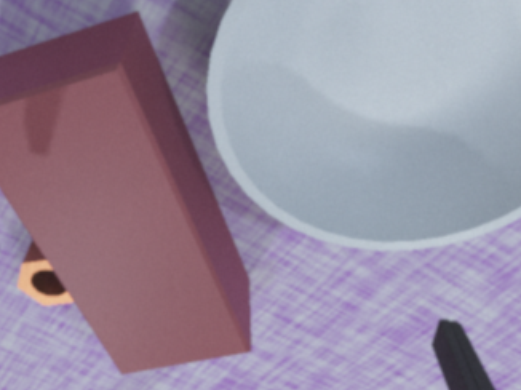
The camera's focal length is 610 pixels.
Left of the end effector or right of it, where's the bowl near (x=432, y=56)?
Looks like right.
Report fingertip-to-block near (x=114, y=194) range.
1.5 inches, roughly.
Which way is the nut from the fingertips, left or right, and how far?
Probably 2.1 inches left.
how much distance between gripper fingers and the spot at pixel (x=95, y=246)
I estimate 1.5 inches.
